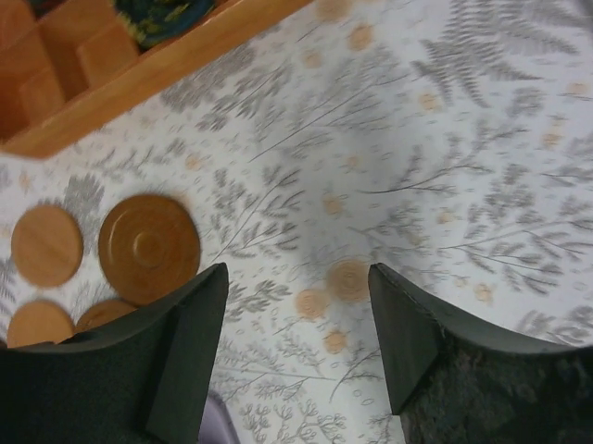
Tell me the sideways distance I'd have to cover to line up with the ringed dark coaster @ <149, 240>. (Unit: cm) Digits only. Use signs: + is right. Answer: -14.5
How much reach is still needed along the approach axis to get level with the ringed dark coaster @ <149, 240>? (Unit: cm) Digits only. Answer: 13.1
